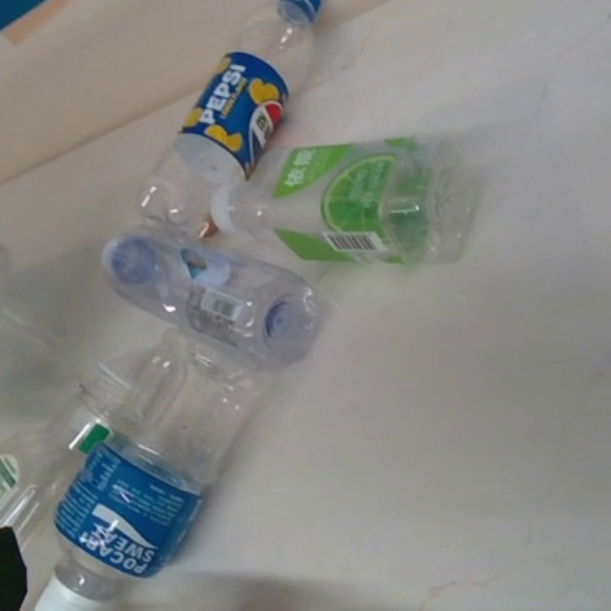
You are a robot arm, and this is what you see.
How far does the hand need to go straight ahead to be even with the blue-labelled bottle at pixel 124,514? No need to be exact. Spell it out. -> fifteen centimetres
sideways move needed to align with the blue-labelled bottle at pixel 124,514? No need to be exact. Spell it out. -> nine centimetres left
